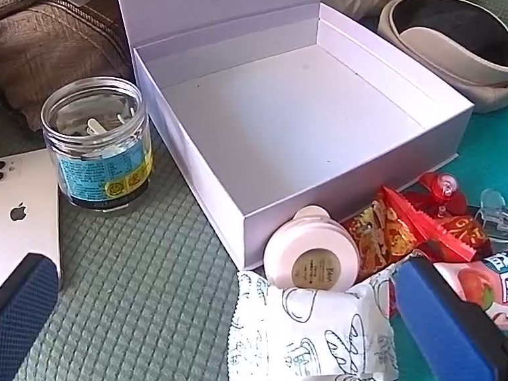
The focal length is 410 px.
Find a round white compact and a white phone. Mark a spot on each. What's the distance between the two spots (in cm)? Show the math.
Round white compact: at (309, 253), depth ≈ 22.6 cm
White phone: at (17, 223), depth ≈ 28.2 cm
Gap in the image plane ≈ 21.0 cm
Depth gap = 28.2 - 22.6 = 5.6 cm
Straight-line distance = √(gap in the image plane² + depth gap²) = √(21.0² + 5.6²) = 21.7 cm
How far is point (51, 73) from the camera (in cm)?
36.8
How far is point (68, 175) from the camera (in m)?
0.270
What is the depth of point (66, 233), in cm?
28.5
